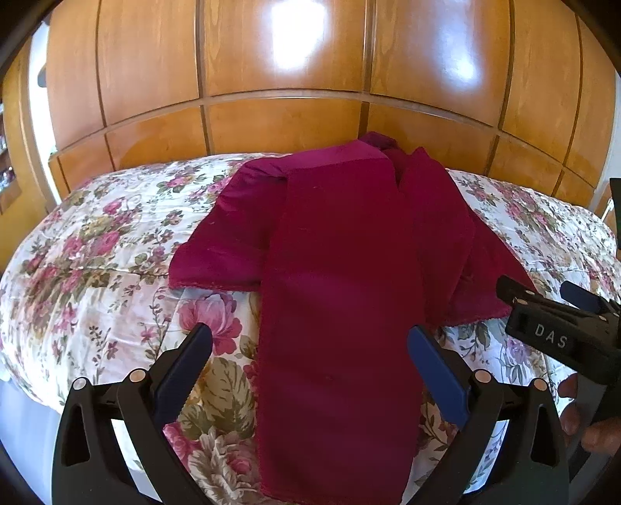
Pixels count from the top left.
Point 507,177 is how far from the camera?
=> 48 centimetres
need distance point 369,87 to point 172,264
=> 48 centimetres
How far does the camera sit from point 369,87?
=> 39 centimetres
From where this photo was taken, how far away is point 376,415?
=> 11 centimetres
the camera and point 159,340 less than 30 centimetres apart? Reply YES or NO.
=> YES
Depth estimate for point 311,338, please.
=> 14 centimetres
